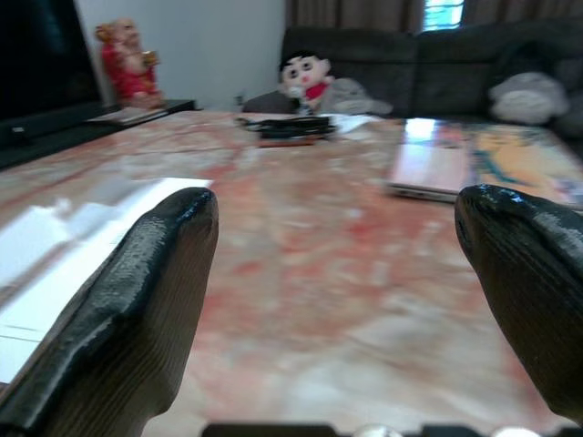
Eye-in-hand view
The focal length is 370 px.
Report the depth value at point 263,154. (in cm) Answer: 63.6cm
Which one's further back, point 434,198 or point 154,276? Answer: point 434,198
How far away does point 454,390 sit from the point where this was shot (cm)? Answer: 22.3cm
